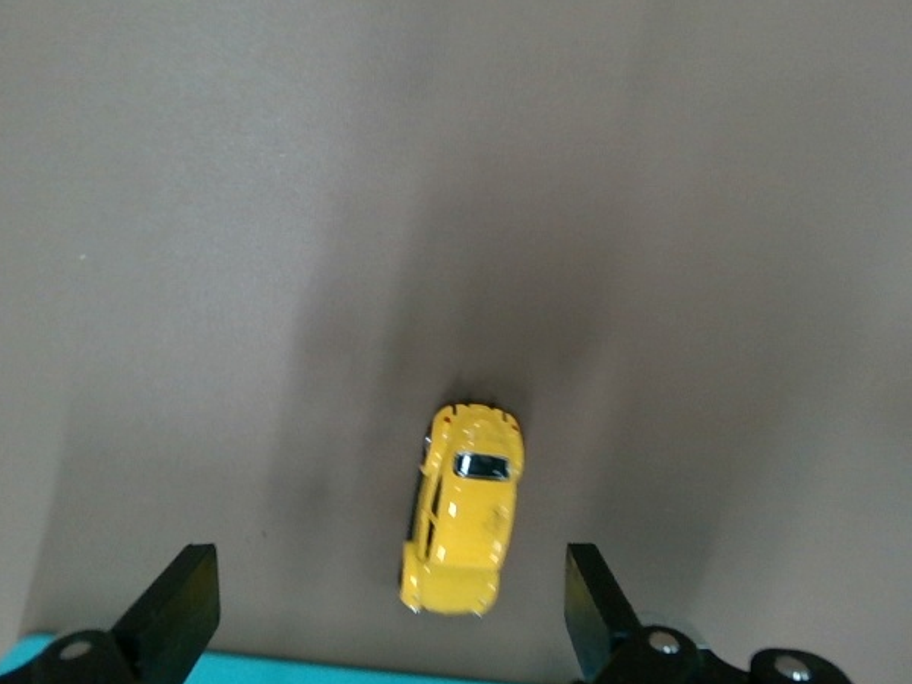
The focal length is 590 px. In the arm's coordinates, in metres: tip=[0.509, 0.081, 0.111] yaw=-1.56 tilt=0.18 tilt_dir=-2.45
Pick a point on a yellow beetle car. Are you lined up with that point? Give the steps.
Yellow beetle car: at (458, 541)
Where the gripper would land: (380, 406)
Gap right in the image ≈ 0.031 m
Gap up in the image ≈ -0.052 m
Image right, in the arm's axes = (cos(yaw), sin(yaw)) = (cos(-1.56), sin(-1.56)) = (0.011, -1.000)
Image up, in the arm's axes = (-sin(yaw), cos(yaw)) = (1.000, 0.011)
Move = gap right × image right + gap up × image up = 0.031 × (0.011, -1.000) + (-0.052) × (1.000, 0.011) = (-0.052, -0.032) m
Goal = tip + move = (0.509, 0.081) + (-0.052, -0.032) = (0.457, 0.049) m
Length of the move = √((-0.052)² + (-0.032)²) = 0.061 m
Lined up (within 0.02 m)? 0.061 ≥ 0.02, so no
